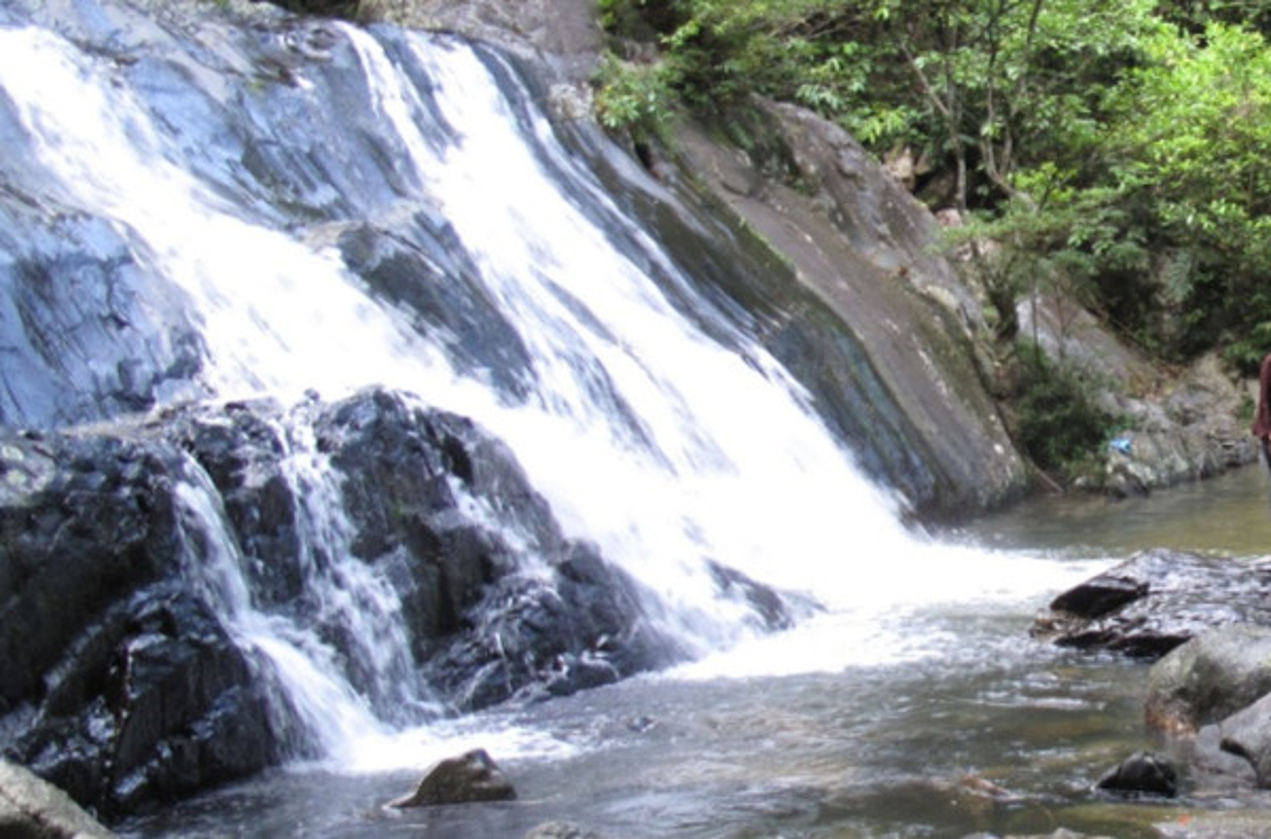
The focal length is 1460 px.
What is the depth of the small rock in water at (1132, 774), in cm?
577.3
